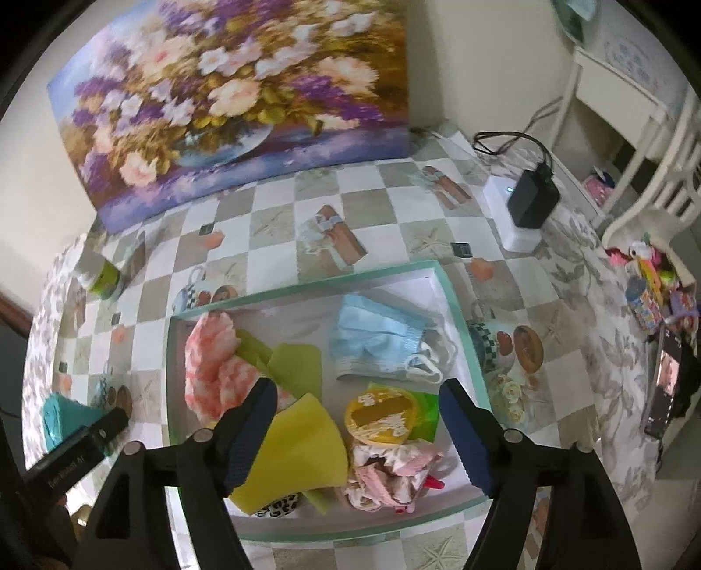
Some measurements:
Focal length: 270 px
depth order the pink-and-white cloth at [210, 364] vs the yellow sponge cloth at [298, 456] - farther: pink-and-white cloth
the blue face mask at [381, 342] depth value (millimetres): 234
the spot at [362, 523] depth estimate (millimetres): 183
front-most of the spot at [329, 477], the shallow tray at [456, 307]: spot at [329, 477]
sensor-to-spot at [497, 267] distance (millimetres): 289
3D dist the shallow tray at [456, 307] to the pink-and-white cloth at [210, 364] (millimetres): 232
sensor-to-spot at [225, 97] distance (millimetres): 257
